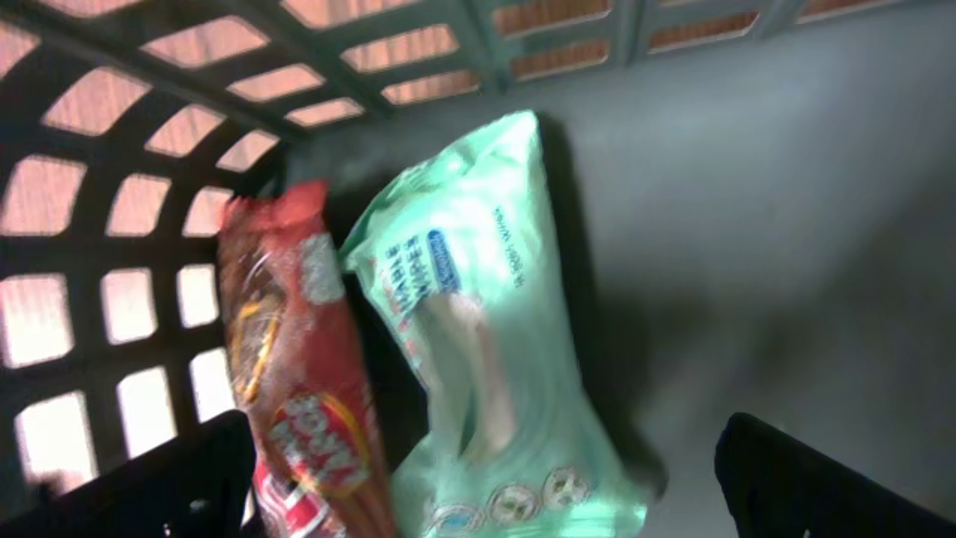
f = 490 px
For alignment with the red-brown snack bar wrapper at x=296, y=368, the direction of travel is left.
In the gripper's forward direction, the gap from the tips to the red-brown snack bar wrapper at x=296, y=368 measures 3.5 cm.
